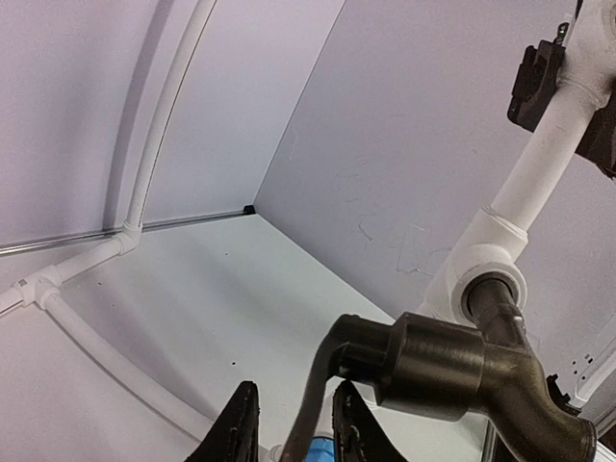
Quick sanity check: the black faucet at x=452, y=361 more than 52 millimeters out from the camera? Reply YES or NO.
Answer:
YES
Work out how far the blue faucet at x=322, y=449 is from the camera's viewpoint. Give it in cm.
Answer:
About 17.3 centimeters from the camera.
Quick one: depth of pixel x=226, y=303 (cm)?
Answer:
That's 49.8 centimeters.
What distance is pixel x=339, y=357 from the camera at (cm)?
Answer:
Approximately 8.9 centimeters.
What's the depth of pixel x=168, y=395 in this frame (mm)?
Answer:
Roughly 303 millimeters.
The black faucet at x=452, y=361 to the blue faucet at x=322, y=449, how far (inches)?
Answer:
approx 5.6 inches
